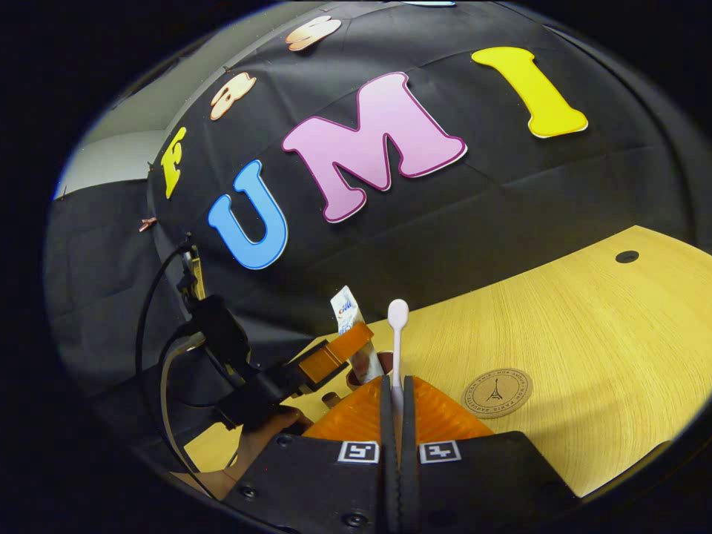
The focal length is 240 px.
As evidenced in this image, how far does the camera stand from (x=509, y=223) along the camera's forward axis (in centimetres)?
43.0

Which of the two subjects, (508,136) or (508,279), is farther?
(508,279)

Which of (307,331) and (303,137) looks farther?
(307,331)

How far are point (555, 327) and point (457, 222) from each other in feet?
1.058

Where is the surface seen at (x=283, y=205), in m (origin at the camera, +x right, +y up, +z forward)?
(-0.195, 0.184, 0.594)

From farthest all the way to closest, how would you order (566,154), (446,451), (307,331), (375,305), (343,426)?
(307,331) → (375,305) → (566,154) → (343,426) → (446,451)

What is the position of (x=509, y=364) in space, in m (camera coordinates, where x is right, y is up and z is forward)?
(0.191, -0.141, 0.232)

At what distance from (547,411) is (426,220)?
18.16 inches

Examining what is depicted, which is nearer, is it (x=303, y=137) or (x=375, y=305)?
(x=303, y=137)

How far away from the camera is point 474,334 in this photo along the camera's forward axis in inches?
13.86

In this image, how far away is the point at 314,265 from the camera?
659 mm

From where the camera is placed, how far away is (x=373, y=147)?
45.5 cm

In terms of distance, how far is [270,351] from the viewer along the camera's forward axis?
2.775 ft

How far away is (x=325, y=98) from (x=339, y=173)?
0.760 ft

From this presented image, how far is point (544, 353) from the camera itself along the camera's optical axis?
206mm

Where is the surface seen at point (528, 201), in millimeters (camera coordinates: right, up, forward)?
(357, 164, 390)

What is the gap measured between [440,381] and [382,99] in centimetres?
60.8

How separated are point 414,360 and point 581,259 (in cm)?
41.6

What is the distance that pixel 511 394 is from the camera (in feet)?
0.598

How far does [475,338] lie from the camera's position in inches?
13.43

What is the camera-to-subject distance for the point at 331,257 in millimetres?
629

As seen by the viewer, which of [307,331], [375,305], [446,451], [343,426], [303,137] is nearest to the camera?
[446,451]

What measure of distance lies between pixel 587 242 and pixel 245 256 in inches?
37.97
